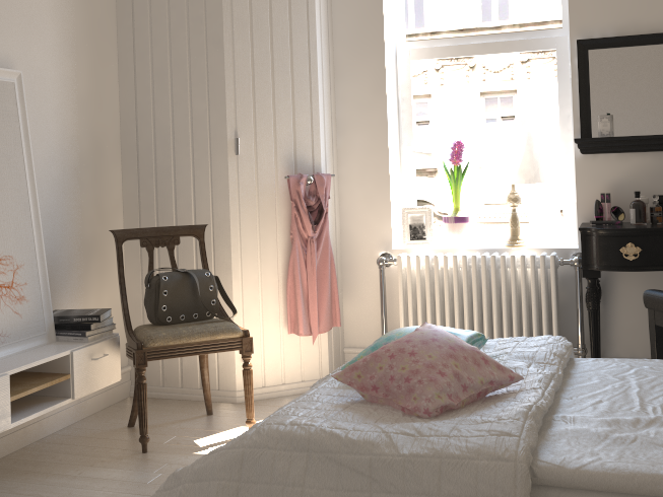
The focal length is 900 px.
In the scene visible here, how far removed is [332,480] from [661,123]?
9.80 ft

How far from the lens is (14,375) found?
362 centimetres

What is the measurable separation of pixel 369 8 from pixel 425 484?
329cm

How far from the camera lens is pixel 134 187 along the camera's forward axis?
4573mm

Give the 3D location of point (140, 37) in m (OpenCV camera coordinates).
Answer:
(-0.98, -1.09, 4.49)

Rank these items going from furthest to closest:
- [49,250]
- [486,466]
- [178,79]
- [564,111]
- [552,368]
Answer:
[564,111] > [178,79] > [49,250] > [552,368] > [486,466]

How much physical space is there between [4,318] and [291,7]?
2.11m

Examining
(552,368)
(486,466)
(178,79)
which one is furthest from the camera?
(178,79)

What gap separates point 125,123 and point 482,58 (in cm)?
196

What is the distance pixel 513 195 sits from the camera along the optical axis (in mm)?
4692

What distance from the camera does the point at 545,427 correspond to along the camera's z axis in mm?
2252

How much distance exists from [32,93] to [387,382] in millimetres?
2311

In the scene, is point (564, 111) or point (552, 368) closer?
point (552, 368)

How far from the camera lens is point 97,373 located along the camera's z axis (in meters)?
3.80

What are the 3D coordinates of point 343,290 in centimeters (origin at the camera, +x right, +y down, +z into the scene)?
(6, 23, 496)

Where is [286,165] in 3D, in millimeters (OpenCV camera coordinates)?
(-228, -422, 4545)

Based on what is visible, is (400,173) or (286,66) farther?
(400,173)

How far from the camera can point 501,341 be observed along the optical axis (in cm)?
305

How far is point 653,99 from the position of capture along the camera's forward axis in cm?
438

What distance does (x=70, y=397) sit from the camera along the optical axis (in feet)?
11.9

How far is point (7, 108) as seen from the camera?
3641mm

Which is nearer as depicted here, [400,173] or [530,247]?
[530,247]

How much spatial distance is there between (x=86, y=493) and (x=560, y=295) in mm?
2511
